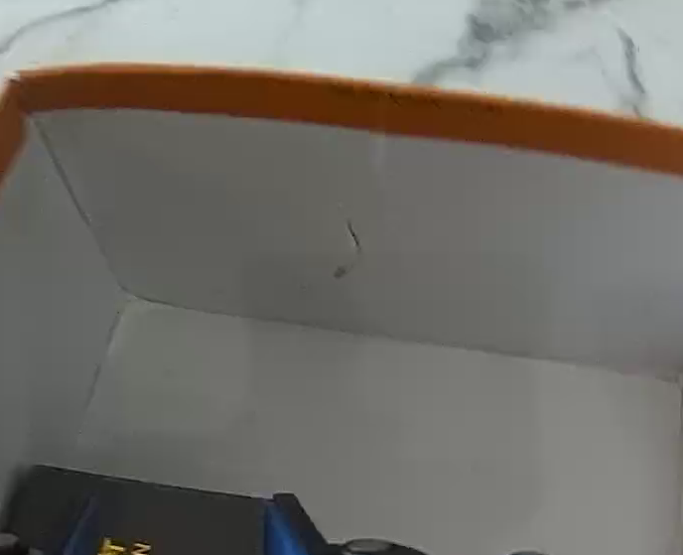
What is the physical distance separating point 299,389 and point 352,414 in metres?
0.02

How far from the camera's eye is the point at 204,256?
236 millimetres

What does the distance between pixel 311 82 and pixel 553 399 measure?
14.0cm

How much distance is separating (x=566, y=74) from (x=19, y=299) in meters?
0.27

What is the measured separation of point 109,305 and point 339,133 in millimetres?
122

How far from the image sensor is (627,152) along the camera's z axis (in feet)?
0.56

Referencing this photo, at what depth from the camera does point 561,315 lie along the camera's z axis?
0.23 meters

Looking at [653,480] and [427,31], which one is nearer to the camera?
[653,480]

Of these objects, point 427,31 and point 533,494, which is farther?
point 427,31

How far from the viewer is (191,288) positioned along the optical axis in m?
0.26

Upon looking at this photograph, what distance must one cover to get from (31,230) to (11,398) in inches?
1.94

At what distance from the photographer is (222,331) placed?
0.864 feet

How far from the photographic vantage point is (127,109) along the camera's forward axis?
0.602 ft

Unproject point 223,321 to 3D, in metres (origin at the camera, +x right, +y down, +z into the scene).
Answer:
(-0.042, 0.016, 0.265)

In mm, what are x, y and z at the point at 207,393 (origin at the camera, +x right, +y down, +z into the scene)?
(-45, 40, 251)

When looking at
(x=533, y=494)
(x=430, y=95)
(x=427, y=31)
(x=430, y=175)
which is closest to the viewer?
(x=430, y=95)

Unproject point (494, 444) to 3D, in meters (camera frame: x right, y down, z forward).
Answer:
(0.052, 0.053, 0.239)

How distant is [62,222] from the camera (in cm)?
21.4

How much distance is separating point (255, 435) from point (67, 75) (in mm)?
131

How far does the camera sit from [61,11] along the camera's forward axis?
385mm

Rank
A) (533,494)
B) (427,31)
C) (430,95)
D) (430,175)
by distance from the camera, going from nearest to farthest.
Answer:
(430,95)
(430,175)
(533,494)
(427,31)

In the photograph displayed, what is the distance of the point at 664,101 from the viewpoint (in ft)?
1.09
